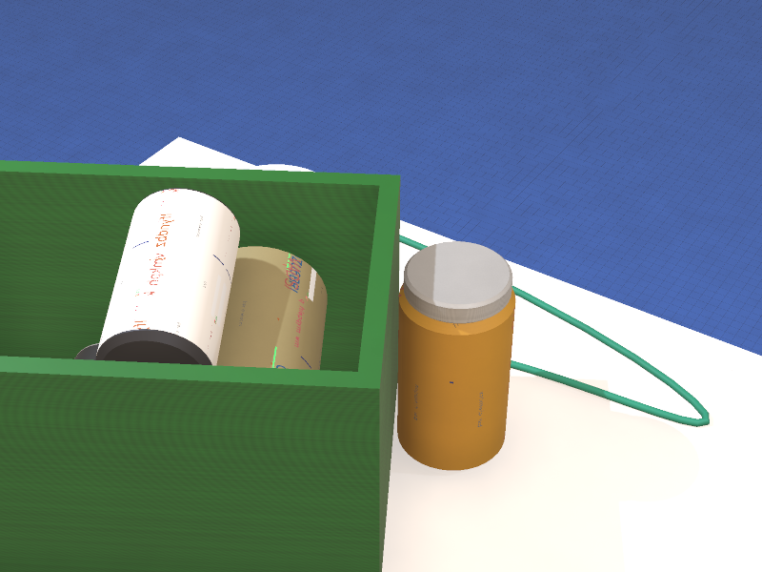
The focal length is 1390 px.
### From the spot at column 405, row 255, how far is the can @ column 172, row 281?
Somewhere around 1.2 feet.

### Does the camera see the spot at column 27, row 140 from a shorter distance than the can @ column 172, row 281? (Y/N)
N.

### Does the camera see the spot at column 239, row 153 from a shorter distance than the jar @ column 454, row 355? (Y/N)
N.

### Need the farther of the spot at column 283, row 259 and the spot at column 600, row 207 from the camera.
The spot at column 600, row 207.

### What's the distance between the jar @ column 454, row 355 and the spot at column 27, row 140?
~6.4 feet

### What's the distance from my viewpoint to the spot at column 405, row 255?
It's about 3.6 feet away.

